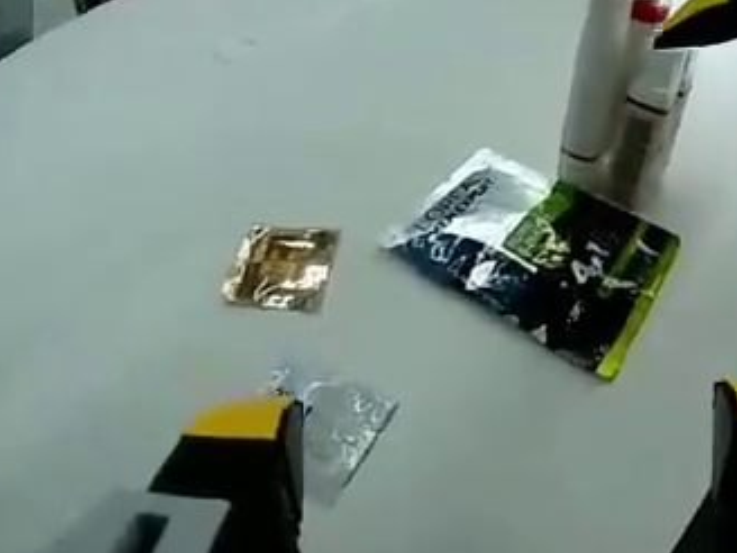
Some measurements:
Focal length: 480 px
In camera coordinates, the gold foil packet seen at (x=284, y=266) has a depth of 11.6in.
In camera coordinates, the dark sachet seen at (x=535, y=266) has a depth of 10.4in.
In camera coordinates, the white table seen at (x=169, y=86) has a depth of 18.5in.
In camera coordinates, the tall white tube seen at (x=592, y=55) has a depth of 8.6in.
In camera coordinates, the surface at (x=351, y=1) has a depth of 22.5in.
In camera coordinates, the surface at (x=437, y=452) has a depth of 8.3in.
